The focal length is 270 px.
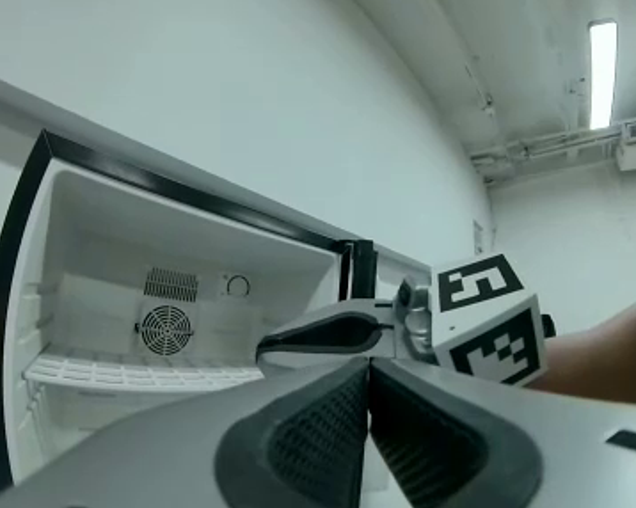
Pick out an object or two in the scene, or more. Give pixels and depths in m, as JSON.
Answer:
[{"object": "shelf", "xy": [132, 375], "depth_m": 0.292}]

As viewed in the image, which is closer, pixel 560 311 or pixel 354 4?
pixel 354 4

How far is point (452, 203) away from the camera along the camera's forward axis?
2172 millimetres

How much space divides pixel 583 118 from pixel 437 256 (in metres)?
2.390

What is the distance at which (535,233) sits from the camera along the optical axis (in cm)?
266.5

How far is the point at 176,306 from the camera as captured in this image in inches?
17.38

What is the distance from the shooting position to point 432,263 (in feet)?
5.969

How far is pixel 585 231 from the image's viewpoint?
2.213m

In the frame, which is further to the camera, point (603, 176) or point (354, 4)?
point (603, 176)

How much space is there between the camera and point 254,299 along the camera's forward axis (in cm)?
53.6

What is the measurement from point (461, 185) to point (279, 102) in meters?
2.099

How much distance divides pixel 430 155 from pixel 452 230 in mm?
676

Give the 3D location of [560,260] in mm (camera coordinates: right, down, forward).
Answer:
(2805, 150, 2403)

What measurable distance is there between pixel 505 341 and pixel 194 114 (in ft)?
3.156

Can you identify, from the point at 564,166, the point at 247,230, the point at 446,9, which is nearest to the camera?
the point at 247,230

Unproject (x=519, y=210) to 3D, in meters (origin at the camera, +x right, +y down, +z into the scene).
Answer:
(2.591, -0.519, 2.852)

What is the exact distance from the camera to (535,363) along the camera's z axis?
12.3 cm

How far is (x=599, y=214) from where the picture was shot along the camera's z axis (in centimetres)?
209.4
